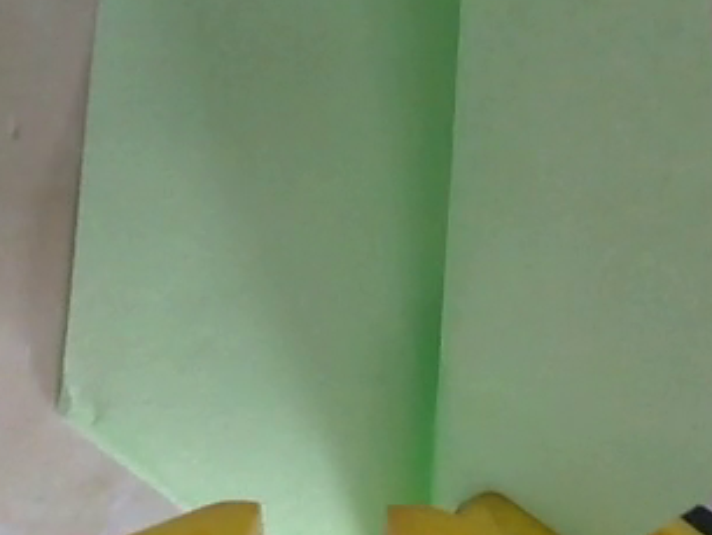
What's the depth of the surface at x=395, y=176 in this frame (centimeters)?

16.7 cm

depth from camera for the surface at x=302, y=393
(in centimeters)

17.3 cm

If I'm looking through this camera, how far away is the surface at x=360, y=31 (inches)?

5.8 in

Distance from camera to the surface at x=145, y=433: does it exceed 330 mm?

nope

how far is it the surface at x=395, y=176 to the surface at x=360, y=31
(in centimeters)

2.9 cm

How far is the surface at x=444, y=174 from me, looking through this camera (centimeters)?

17.6 cm

